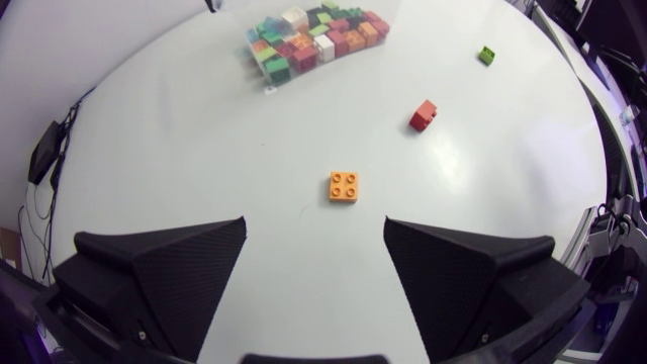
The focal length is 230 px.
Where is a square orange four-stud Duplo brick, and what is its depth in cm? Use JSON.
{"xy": [342, 193], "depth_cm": 25.6}
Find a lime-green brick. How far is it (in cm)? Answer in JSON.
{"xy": [319, 29], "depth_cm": 26.9}
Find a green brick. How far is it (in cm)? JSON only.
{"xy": [486, 56], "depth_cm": 32.4}
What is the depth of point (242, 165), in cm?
29.6
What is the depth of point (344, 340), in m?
0.211
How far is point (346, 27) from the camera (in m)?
0.285
